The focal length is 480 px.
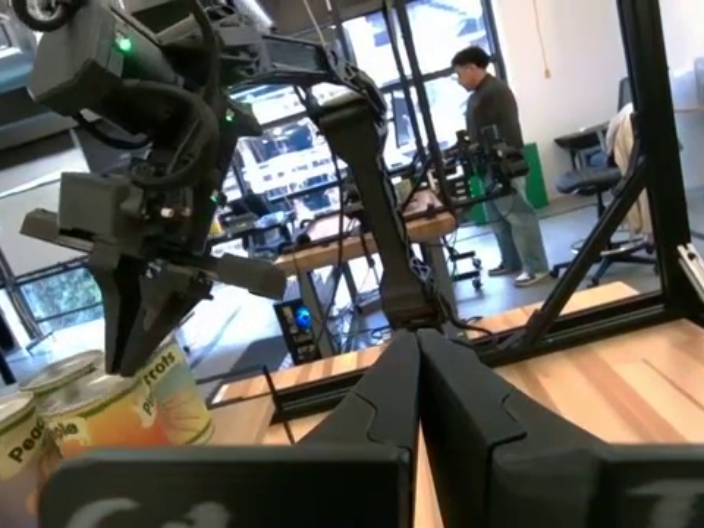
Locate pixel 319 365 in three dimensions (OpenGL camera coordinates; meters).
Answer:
(-0.059, -0.184, -0.857)

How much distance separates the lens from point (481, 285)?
3367mm

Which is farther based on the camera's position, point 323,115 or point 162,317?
point 323,115

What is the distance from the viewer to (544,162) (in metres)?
4.094

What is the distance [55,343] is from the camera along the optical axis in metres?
4.340

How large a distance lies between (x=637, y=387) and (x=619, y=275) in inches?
100.19

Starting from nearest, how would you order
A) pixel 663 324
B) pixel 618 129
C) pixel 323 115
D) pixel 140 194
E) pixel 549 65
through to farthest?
pixel 140 194
pixel 323 115
pixel 663 324
pixel 618 129
pixel 549 65

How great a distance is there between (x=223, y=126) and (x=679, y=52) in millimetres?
4210

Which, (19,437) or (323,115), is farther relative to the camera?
(323,115)

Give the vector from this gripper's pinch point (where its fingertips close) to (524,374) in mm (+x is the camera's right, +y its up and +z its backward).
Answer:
(222, -132, -531)

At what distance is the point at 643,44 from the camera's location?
1.853ft

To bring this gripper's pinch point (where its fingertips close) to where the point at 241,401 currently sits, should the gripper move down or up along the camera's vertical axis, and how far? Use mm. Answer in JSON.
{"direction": "down", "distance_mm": 116}

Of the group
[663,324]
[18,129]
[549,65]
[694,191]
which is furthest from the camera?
[18,129]

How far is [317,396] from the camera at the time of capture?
721 millimetres

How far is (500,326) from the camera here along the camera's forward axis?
76.8cm

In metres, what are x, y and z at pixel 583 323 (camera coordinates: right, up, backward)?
(0.342, -0.088, -0.686)

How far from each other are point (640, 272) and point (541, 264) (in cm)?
61.4

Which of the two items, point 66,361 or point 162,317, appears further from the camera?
point 66,361

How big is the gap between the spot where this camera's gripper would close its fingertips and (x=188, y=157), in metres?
0.268

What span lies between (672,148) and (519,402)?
2.210 ft

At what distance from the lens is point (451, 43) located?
3877 millimetres

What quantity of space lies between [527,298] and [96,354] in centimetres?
282.2

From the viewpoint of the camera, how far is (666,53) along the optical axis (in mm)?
567

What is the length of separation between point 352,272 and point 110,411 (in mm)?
2925

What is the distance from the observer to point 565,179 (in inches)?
126.67

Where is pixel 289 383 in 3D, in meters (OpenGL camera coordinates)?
(-0.107, -0.206, -0.820)

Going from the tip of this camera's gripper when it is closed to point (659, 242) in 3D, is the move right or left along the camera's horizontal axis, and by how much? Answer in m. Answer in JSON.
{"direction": "right", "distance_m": 0.407}
